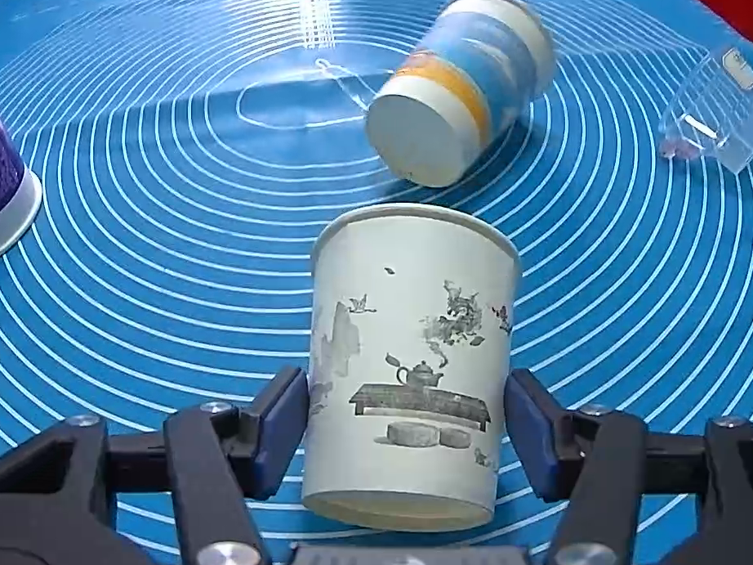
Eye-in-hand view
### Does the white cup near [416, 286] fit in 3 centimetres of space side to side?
No.

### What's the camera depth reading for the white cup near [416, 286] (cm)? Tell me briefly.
Close to 14.9 centimetres.

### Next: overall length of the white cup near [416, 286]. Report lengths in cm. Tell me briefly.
8.5 centimetres end to end.

